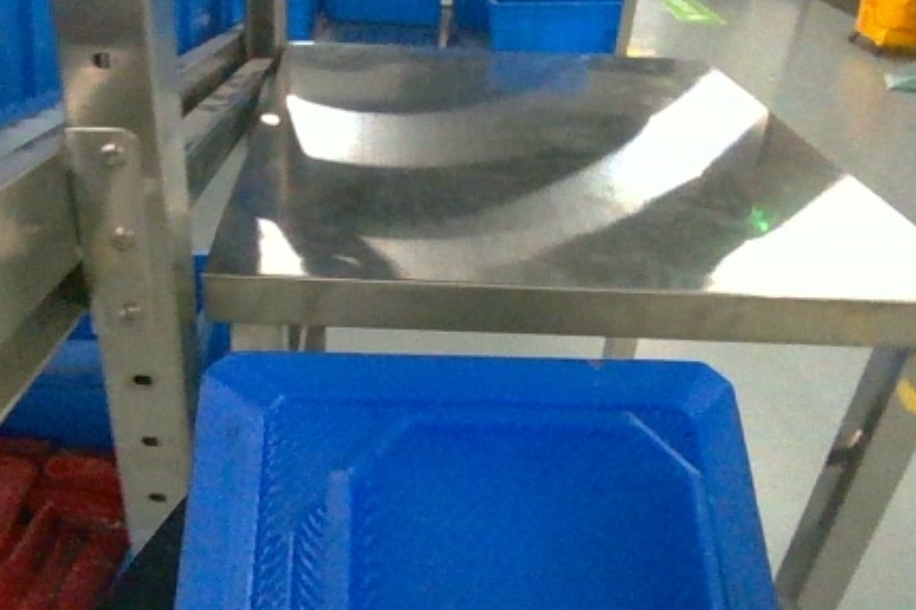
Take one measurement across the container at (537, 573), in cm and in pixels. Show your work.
Actual span ≈ 4.4 cm
Endpoints: (181, 573), (768, 573)
Span in the image = 768 - 181 = 587 px
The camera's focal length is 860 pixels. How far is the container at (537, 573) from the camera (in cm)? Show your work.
Distance from the camera = focal length * actual span / span in the image = 860 * 4.4 / 587 = 6.4 cm
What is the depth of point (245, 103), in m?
0.852
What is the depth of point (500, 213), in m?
0.693
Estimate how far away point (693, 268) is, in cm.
61.5
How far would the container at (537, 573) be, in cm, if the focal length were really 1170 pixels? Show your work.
Distance from the camera = focal length * actual span / span in the image = 1170 * 4.4 / 587 = 8.8 cm
